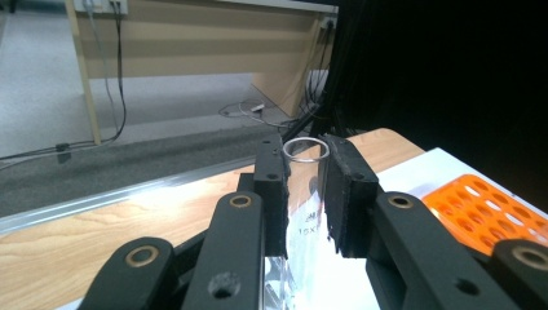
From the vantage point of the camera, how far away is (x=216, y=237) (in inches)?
2.38

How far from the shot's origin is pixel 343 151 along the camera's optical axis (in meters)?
0.10

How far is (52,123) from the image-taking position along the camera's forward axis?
1.45 metres

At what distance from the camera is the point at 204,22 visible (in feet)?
4.23

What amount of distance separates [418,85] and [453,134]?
0.24 meters

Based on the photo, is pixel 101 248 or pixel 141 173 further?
pixel 141 173

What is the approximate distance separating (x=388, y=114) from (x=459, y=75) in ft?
1.08

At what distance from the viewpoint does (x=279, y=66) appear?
164.1 centimetres

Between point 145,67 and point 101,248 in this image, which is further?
point 145,67

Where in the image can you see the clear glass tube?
(304, 213)

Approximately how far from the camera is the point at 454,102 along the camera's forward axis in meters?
1.02

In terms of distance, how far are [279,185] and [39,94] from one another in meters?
2.13

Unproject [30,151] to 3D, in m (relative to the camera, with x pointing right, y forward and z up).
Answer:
(-1.101, 1.261, 0.011)

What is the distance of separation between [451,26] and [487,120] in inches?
14.00

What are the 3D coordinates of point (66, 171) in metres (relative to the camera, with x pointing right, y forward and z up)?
(-0.895, 1.206, -0.074)

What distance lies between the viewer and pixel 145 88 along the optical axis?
75.79 inches

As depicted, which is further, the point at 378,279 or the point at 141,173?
the point at 141,173

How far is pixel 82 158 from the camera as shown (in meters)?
1.28
